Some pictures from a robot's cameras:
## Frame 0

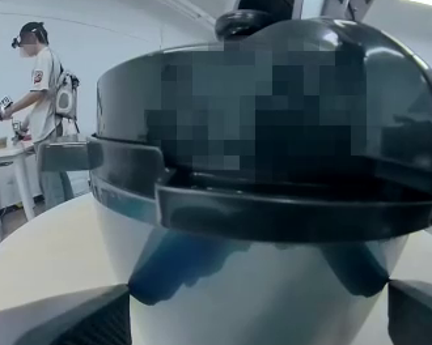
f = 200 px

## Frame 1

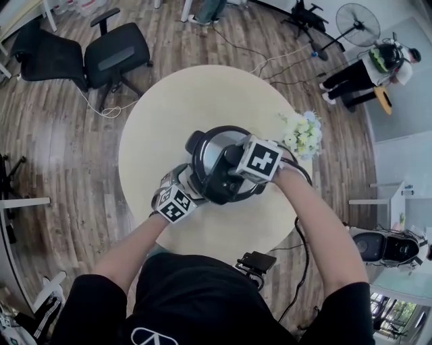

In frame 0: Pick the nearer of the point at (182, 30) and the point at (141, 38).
The point at (141, 38).
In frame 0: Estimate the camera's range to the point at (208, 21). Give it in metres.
3.32 m.
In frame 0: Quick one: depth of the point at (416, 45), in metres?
2.00 m.
